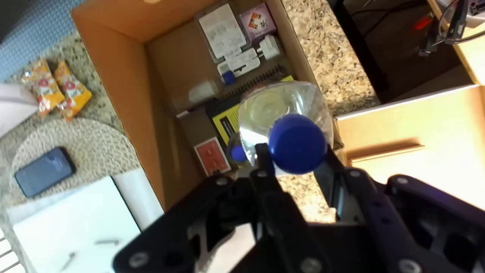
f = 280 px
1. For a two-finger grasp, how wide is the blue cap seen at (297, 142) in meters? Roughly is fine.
Approx. 0.03 metres.
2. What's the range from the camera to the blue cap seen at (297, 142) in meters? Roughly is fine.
Approx. 0.15 metres.
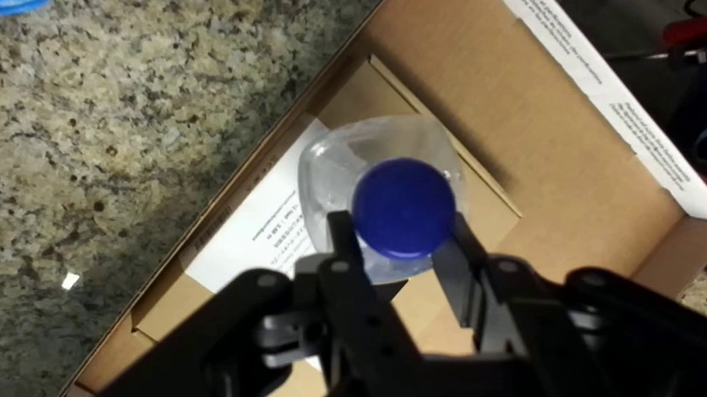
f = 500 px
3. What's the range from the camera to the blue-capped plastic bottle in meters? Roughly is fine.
Approx. 0.16 metres.
